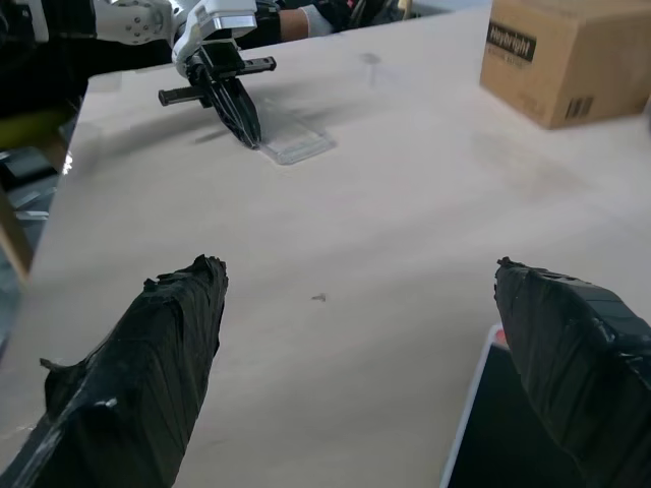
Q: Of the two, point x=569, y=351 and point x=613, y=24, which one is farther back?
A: point x=613, y=24
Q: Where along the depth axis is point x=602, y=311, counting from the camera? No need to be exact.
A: 7 centimeters
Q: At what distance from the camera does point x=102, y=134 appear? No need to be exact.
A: 44 centimeters
